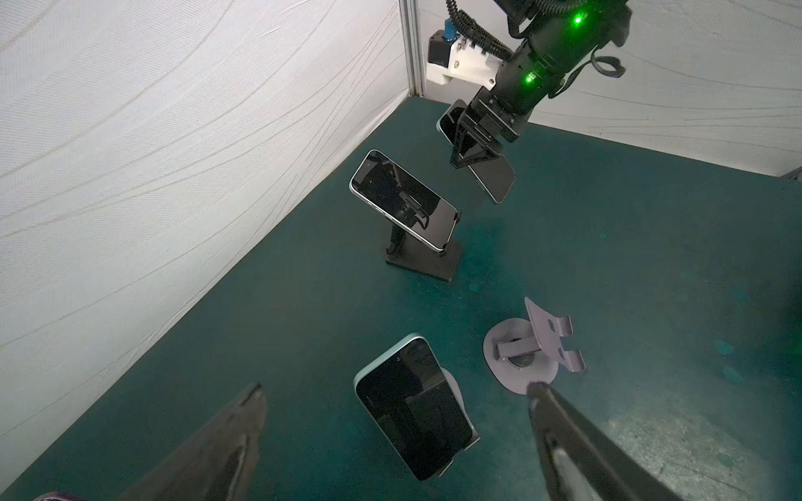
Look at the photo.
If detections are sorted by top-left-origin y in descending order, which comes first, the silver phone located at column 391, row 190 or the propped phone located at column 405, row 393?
The propped phone.

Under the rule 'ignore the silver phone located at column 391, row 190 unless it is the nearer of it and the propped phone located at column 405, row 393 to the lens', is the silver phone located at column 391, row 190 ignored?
Yes.

